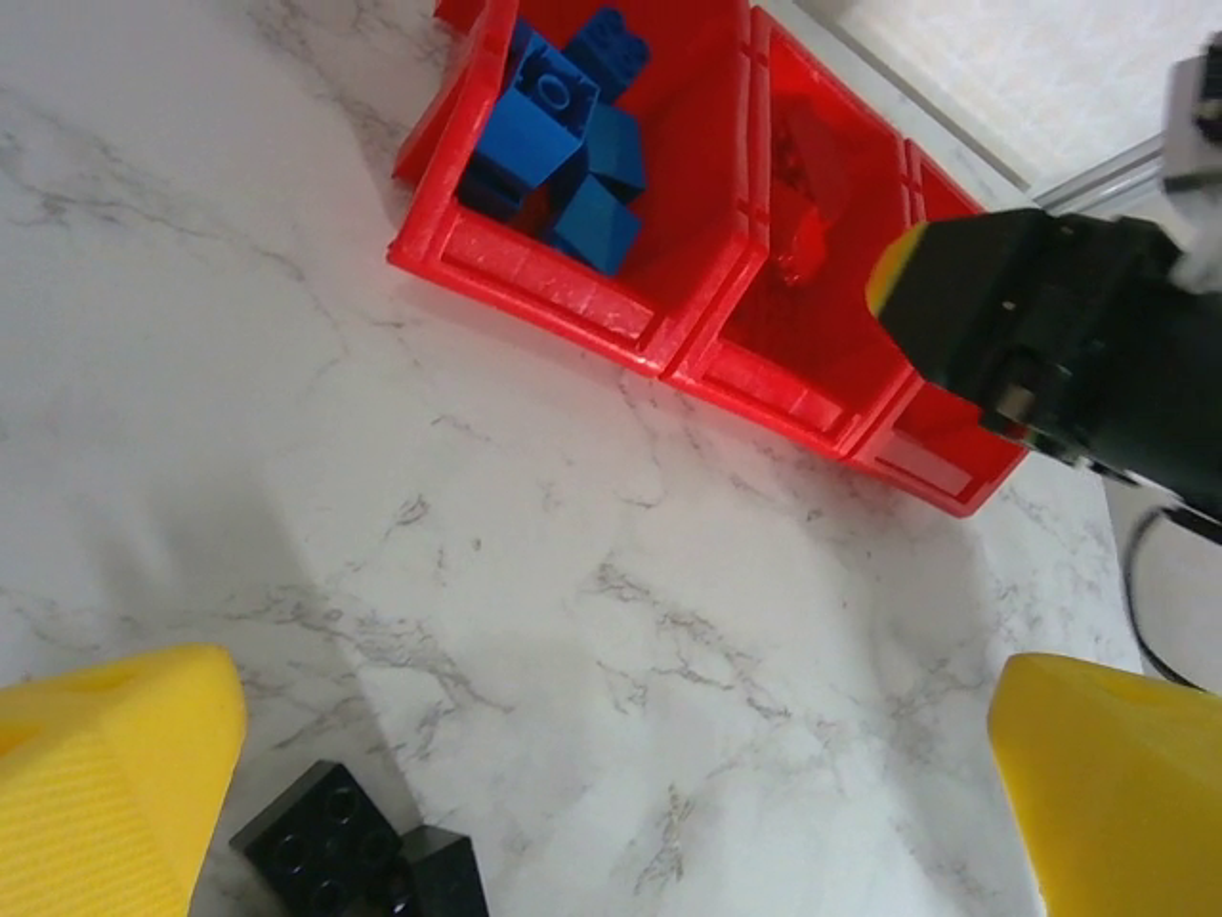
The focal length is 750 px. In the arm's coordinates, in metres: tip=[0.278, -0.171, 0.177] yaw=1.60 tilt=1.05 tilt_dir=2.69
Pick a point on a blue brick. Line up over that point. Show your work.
Blue brick: pixel (541, 115)
Where the gripper would land: (264, 709)
Offset right in the picture ≈ 0.040 m
Offset up in the picture ≈ 0.195 m
Picture right, in the arm's axes = (cos(yaw), sin(yaw)) = (cos(1.60), sin(1.60)) = (-0.029, 1.000)
Picture up, in the arm's axes = (-sin(yaw), cos(yaw)) = (-1.000, -0.029)
Move = offset right × picture right + offset up × picture up = 0.040 × (-0.029, 1.000) + 0.195 × (-1.000, -0.029) = (-0.196, 0.034) m
Goal = tip + move = (0.278, -0.171) + (-0.196, 0.034) = (0.082, -0.137) m
Distance to move = √((-0.196)² + 0.034²) = 0.199 m
Lined up before moving (within 0.02 m)? 0.199 ≥ 0.02, so no
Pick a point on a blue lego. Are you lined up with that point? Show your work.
Blue lego: pixel (596, 230)
Where the gripper would land: (264, 709)
Offset right in the picture ≈ 0.088 m
Offset up in the picture ≈ 0.190 m
Picture right, in the arm's axes = (cos(yaw), sin(yaw)) = (cos(1.60), sin(1.60)) = (-0.029, 1.000)
Picture up, in the arm's axes = (-sin(yaw), cos(yaw)) = (-1.000, -0.029)
Move = offset right × picture right + offset up × picture up = 0.088 × (-0.029, 1.000) + 0.190 × (-1.000, -0.029) = (-0.193, 0.082) m
Goal = tip + move = (0.278, -0.171) + (-0.193, 0.082) = (0.085, -0.089) m
Distance to move = √((-0.193)² + 0.082²) = 0.210 m
Lined up (within 0.02 m)? 0.210 ≥ 0.02, so no
